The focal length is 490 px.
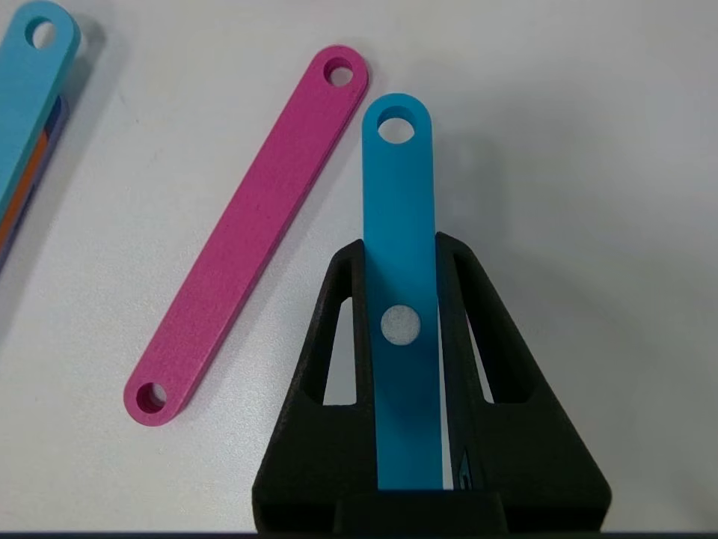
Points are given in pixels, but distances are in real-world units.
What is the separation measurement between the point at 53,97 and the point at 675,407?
21.0 cm

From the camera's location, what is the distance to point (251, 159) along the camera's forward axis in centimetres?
15.4

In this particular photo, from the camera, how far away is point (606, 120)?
0.151 metres

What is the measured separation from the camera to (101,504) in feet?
0.488

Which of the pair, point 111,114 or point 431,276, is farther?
point 111,114

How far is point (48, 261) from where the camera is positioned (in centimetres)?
15.4

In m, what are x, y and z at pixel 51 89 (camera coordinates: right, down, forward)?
(-0.092, -0.054, 0.146)

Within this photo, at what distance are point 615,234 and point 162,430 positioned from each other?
0.152m

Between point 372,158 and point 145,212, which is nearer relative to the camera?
point 372,158

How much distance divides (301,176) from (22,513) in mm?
136

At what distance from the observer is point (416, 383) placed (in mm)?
118

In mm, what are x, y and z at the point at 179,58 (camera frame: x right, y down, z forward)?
(-58, -68, 157)

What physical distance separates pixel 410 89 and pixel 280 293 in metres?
0.076

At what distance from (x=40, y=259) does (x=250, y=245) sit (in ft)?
0.230

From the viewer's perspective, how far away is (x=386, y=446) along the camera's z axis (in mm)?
117

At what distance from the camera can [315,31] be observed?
0.156 m

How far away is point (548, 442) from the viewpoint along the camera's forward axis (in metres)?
0.076

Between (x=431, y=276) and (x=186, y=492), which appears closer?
(x=431, y=276)

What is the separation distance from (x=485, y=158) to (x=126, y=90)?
11.6 cm

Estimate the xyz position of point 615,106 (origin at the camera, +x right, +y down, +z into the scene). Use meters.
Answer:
(0.080, -0.051, 0.151)

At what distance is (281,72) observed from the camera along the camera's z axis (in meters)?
0.156
